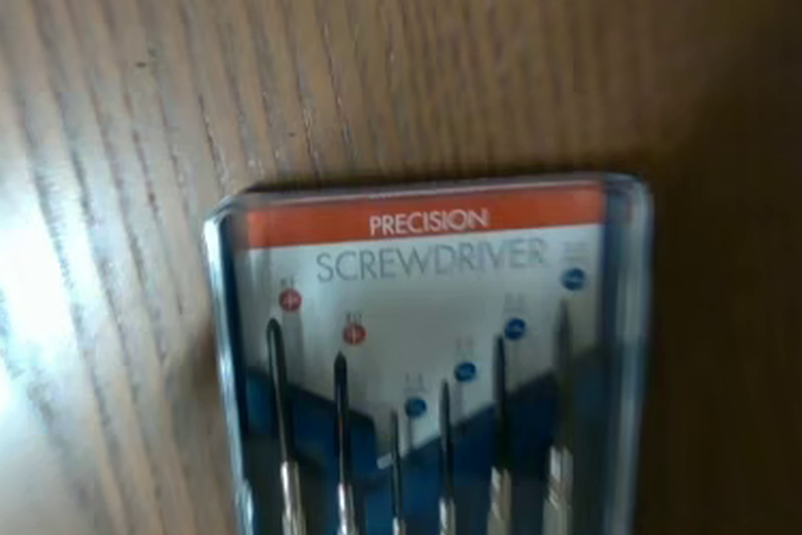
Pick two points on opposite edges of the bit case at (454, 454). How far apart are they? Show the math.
True size ≈ 8.0 cm
Edges: (232, 466), (635, 446)
Apparent size = √((635 − 232)² + (466 − 446)²) = 403 px
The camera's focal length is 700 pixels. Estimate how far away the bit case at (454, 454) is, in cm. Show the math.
Distance = focal length × true size ÷ apparent size = 700 × 8.0 ÷ 403 = 13.9 cm
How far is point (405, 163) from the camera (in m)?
0.122
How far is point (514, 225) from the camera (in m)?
0.123
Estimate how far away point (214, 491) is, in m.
0.143
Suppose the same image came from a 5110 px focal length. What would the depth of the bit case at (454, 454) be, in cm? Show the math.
Distance = focal length × true size ÷ apparent size = 5110 × 8.0 ÷ 403 = 101.4 cm
